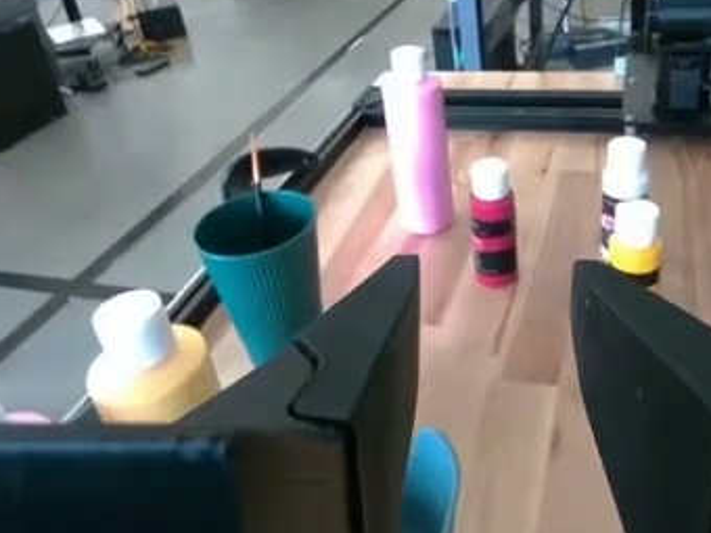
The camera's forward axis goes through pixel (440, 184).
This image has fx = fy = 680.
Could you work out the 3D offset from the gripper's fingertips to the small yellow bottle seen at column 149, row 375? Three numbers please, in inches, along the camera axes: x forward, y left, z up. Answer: (6.5, 5.0, -2.3)
